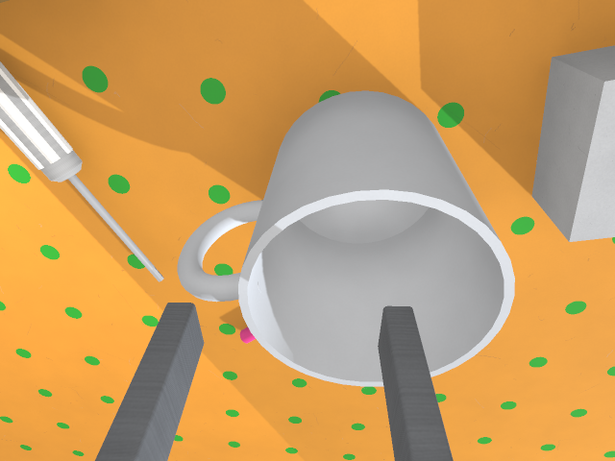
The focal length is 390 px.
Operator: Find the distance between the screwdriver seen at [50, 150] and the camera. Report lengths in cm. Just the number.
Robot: 18.6
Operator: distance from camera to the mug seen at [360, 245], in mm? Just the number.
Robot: 219
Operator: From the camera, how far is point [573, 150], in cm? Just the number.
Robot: 15.5
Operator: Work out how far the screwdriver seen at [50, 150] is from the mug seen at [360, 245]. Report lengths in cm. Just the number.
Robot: 16.4
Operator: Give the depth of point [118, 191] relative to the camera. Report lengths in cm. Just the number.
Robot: 21.6
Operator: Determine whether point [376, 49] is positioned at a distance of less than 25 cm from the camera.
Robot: Yes.
